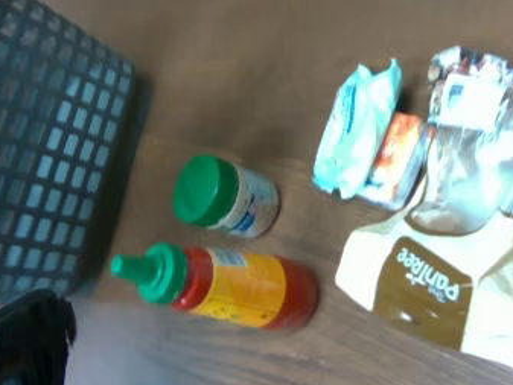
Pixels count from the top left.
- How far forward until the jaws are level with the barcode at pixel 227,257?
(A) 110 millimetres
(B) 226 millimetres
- B
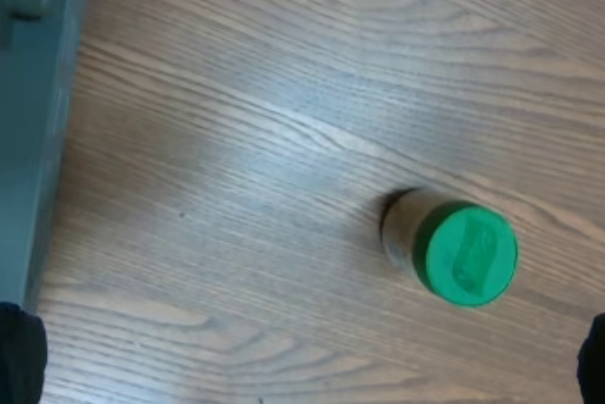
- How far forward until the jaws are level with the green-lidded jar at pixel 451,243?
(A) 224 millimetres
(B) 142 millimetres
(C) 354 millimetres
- A
